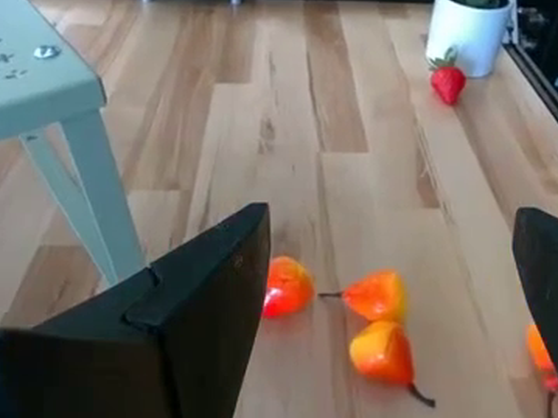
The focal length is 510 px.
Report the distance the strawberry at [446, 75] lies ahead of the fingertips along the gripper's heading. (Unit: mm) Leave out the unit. 366
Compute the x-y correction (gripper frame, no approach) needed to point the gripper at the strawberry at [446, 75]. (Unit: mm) 83 right, 40 down
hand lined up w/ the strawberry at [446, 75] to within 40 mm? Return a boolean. False
